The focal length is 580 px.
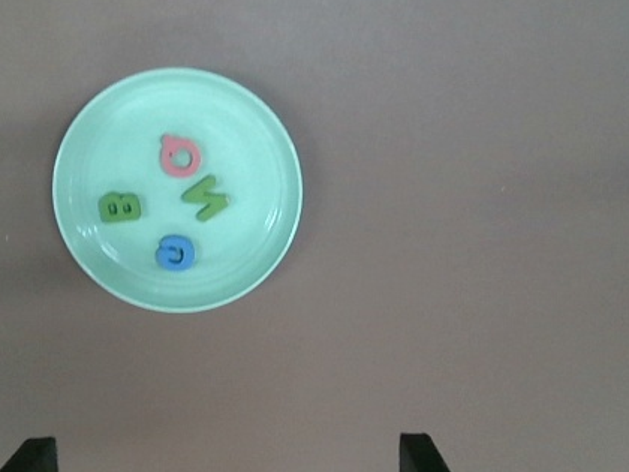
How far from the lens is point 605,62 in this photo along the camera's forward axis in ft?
1.705

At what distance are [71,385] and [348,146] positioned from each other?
326mm

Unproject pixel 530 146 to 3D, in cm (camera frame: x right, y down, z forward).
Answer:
(19.0, -8.0, 52.8)

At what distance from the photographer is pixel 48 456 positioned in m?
0.138

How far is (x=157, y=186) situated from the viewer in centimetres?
47.1

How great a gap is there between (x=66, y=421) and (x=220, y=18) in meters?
0.380

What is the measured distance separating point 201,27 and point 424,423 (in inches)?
16.72

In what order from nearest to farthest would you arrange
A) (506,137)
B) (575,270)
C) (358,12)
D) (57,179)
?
(57,179)
(358,12)
(506,137)
(575,270)

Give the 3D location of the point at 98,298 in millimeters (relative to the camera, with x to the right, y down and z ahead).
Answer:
(-188, 55, 489)

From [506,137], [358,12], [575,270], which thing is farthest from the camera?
[575,270]

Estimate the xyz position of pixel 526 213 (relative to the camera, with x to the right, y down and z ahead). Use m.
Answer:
(0.192, -0.021, 0.545)

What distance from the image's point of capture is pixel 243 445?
555mm

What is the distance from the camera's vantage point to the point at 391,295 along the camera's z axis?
54.2cm

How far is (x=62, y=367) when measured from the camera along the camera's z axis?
0.500 meters

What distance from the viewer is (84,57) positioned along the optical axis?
43.7 cm

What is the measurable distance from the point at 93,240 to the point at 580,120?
1.428ft

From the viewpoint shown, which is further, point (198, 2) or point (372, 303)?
point (372, 303)

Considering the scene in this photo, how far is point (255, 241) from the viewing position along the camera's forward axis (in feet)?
1.631

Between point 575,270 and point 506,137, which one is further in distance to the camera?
point 575,270

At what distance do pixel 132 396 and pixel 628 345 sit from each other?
490 mm

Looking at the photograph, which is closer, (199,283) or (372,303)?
(199,283)

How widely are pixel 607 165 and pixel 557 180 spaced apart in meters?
0.048

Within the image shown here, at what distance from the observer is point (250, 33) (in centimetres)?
45.8
